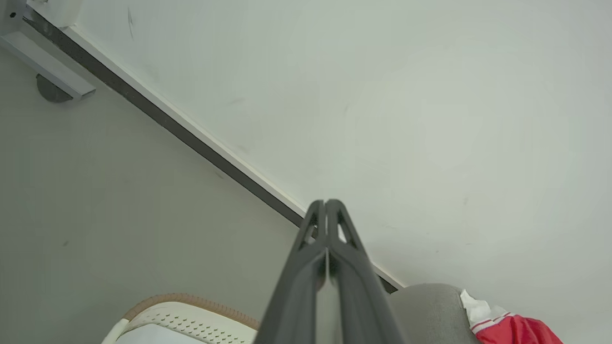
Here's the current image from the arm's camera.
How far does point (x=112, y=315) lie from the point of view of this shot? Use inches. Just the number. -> 16.6
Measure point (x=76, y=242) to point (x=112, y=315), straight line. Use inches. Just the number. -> 5.4
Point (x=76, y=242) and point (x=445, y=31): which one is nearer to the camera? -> point (x=76, y=242)
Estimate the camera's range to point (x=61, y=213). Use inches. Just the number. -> 18.2
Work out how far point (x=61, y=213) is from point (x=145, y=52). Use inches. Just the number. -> 15.4
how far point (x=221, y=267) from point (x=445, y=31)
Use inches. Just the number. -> 26.9
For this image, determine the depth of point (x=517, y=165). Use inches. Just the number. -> 25.7
